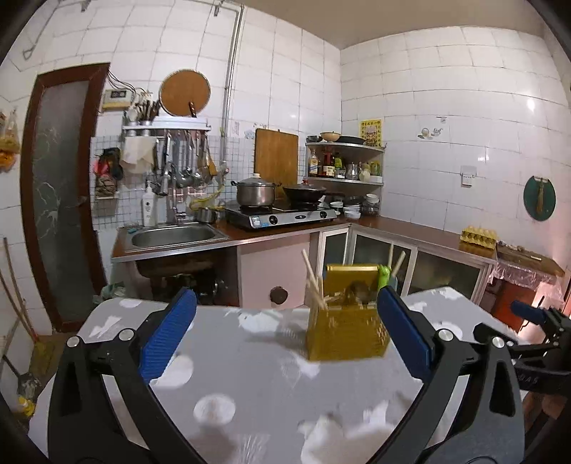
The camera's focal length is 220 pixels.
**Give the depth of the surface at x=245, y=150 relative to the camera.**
Looks like 159cm.

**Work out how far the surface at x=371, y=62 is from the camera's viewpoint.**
Around 173cm.

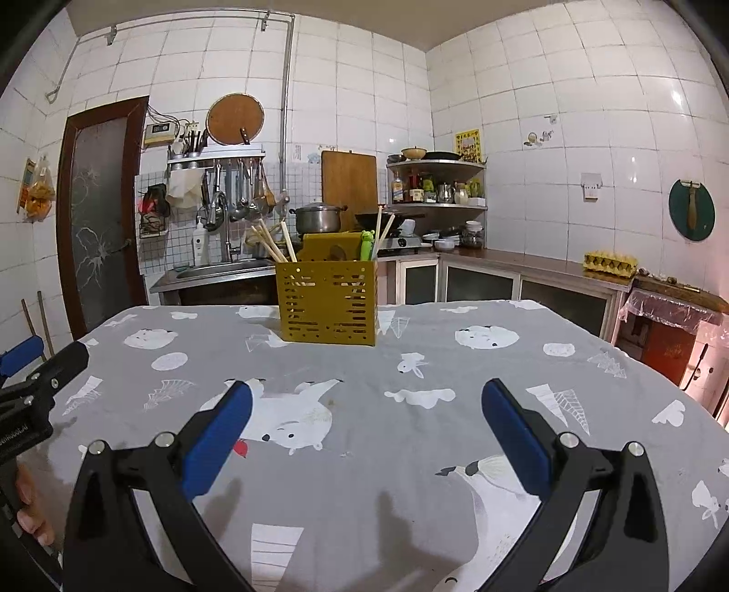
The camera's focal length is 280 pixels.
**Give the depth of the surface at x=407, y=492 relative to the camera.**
Looks like 17cm.

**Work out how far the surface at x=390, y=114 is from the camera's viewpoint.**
Around 189cm.

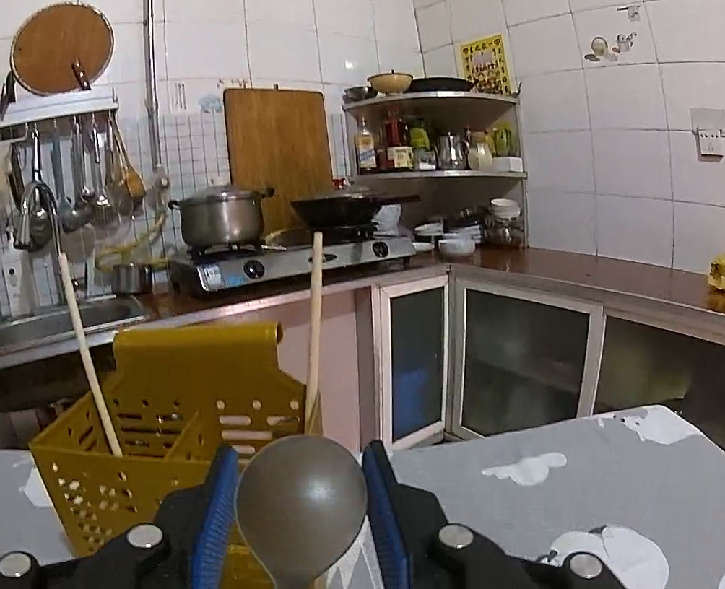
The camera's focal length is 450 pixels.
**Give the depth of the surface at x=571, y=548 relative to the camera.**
Looks like 25cm.

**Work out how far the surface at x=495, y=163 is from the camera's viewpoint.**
Around 172cm.

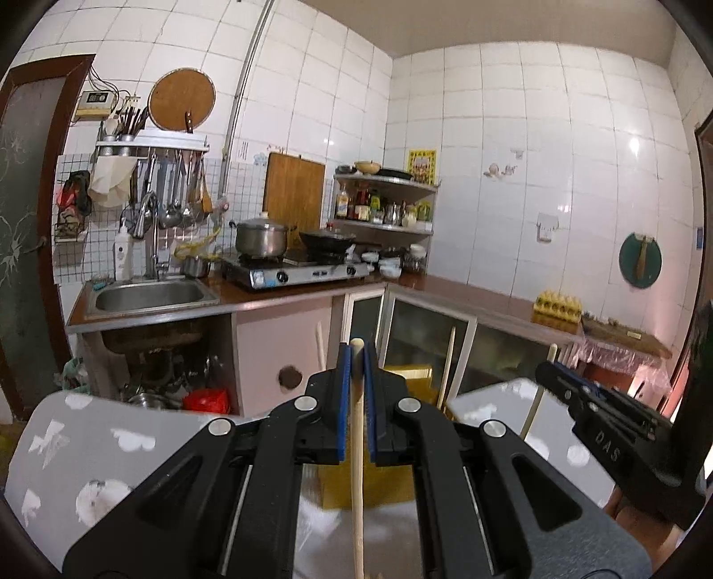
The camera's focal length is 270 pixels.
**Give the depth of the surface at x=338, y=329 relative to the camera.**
Looks like 138cm.

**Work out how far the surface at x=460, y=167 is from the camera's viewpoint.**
Around 175cm.

